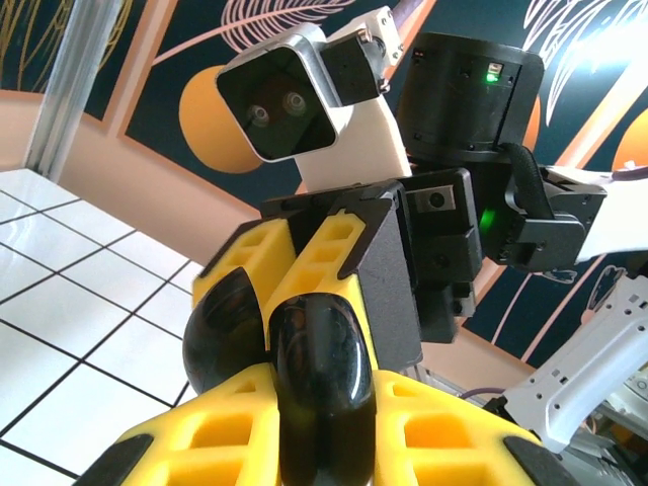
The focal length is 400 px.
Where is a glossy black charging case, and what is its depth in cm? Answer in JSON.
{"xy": [315, 376], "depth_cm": 7.1}
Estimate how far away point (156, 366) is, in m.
0.432
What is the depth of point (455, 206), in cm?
15.4
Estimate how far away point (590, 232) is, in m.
0.258
